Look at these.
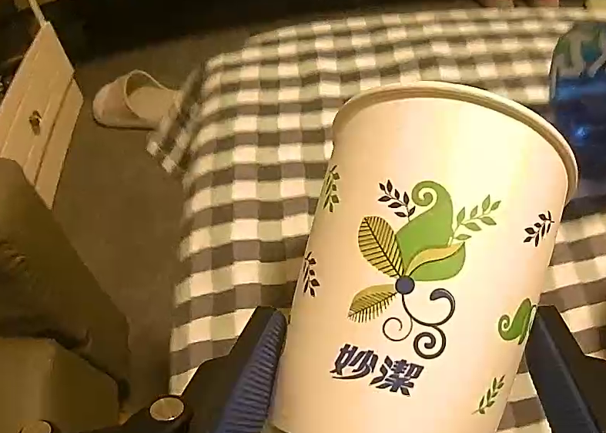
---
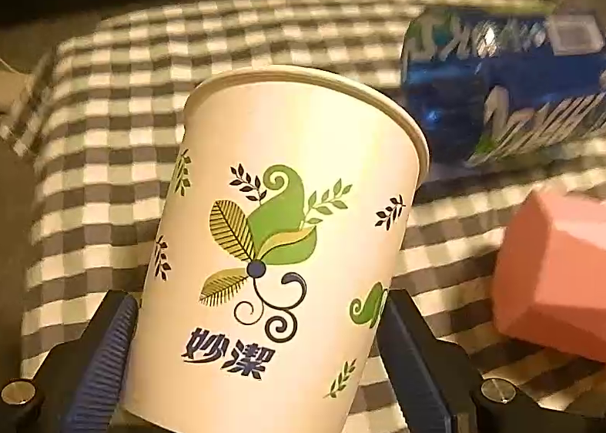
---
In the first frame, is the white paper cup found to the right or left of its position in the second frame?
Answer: right
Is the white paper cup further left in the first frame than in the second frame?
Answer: no
